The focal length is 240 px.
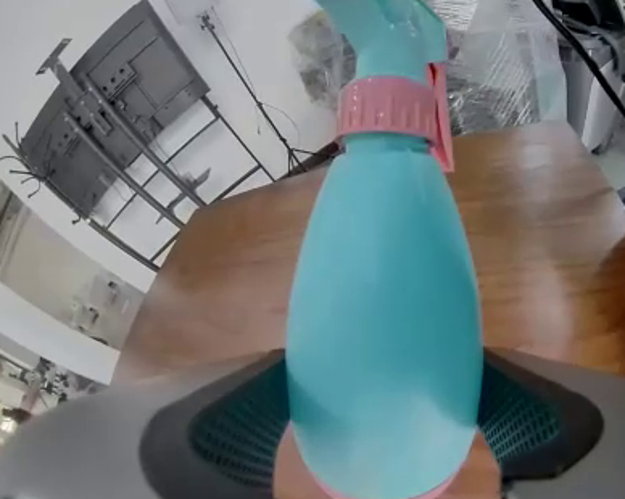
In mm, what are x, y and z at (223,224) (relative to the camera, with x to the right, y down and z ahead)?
(-222, -59, 613)

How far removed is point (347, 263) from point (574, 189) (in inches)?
12.97

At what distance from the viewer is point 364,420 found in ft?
0.191

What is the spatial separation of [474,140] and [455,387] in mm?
408

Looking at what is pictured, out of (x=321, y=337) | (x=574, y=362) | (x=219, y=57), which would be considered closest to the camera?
(x=321, y=337)

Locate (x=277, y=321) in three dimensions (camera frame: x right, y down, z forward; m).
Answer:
(-0.048, 0.095, 0.331)

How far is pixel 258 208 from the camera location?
0.554m

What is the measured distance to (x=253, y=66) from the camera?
1394mm

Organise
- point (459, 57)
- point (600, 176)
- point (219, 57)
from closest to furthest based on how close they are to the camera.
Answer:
point (600, 176)
point (459, 57)
point (219, 57)

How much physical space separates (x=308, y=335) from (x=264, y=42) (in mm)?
1874

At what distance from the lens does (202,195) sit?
68.76 inches

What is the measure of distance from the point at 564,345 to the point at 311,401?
0.218 metres

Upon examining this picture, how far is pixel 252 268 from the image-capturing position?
43.3cm

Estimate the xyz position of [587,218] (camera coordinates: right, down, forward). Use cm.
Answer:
(29.2, -3.0, 15.7)

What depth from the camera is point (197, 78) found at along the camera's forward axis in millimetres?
1219

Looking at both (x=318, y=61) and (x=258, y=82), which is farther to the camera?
(x=258, y=82)

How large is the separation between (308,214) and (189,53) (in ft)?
5.145

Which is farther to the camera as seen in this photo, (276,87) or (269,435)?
(276,87)

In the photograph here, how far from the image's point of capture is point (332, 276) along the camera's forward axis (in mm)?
64

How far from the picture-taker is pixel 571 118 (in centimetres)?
59.0

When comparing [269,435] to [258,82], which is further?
[258,82]

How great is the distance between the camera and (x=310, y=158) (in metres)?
1.882

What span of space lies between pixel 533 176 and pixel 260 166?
1767mm
